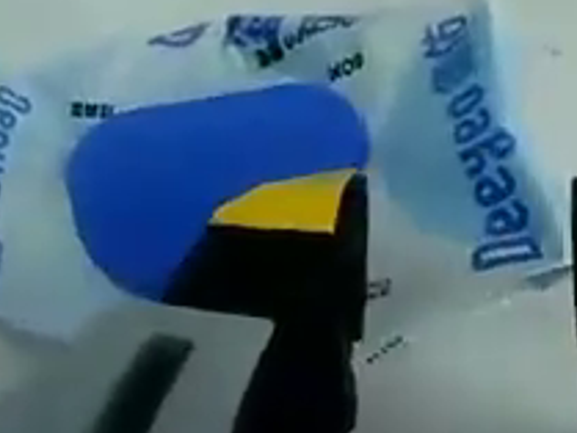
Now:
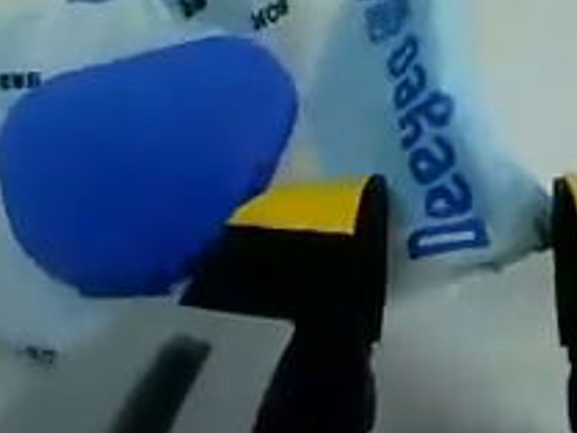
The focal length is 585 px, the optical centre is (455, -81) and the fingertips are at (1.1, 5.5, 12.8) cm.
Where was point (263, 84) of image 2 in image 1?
[337, 126]
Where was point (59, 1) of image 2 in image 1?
[136, 42]
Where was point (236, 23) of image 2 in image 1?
[312, 73]
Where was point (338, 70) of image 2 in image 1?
[407, 115]
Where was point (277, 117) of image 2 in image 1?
[350, 153]
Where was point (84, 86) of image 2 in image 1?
[160, 120]
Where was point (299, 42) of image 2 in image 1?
[372, 92]
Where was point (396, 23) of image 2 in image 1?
[460, 76]
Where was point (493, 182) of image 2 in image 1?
[546, 205]
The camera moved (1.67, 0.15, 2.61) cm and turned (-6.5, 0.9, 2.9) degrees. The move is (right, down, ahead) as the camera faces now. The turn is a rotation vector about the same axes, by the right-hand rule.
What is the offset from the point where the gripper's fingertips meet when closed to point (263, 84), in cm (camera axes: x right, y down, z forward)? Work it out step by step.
Same point in image 1: (337, 126)
Lens distortion: too large to triangulate
Estimated depth ≈ 14.5 cm
Right of the camera ≈ -5.1 cm
Down from the camera ≈ 4.4 cm
Offset = (right, down, depth) - fingertips = (-5.1, 4.4, 14.5) - (1.1, 5.5, 12.8) = (-6.2, -1.1, 1.7) cm
Between the fingers? no
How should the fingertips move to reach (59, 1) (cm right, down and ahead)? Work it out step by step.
Same point in image 1: (136, 42)
Lens distortion: too large to triangulate
Estimated depth ≈ 17.8 cm
Right of the camera ≈ -14.6 cm
Down from the camera ≈ 3.0 cm
Offset = (right, down, depth) - fingertips = (-14.6, 3.0, 17.8) - (1.1, 5.5, 12.8) = (-15.7, -2.5, 5.0) cm
Between the fingers? no
